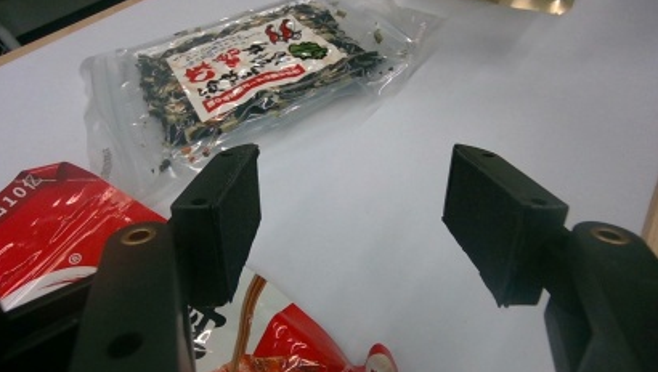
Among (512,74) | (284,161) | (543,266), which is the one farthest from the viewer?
(512,74)

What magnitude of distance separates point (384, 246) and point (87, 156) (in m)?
0.212

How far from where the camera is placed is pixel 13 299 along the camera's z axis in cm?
15.8

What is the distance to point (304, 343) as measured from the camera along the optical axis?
139mm

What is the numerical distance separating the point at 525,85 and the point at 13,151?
14.81 inches

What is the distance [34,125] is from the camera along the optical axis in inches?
10.64

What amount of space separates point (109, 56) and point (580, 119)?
0.376 metres

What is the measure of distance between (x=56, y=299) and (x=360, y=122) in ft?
0.666

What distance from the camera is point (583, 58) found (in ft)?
0.885

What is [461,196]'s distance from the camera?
10.2cm

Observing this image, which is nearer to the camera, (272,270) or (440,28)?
(272,270)

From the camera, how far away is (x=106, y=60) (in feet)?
0.998

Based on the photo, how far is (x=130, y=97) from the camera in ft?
0.861

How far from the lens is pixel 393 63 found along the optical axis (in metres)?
0.259

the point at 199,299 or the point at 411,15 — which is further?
the point at 411,15

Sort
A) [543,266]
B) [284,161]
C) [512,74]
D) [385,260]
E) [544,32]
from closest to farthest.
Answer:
[543,266] → [385,260] → [284,161] → [512,74] → [544,32]

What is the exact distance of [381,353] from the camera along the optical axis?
5.43 inches

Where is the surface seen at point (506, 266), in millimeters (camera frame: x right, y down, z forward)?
(42, 19, 82)

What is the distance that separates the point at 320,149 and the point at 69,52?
293 mm

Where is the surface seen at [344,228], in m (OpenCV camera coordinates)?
(0.008, 0.023, 0.191)

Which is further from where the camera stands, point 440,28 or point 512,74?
point 440,28

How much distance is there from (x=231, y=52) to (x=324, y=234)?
18.3cm

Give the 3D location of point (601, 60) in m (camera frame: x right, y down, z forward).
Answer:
(0.212, -0.098, 0.267)
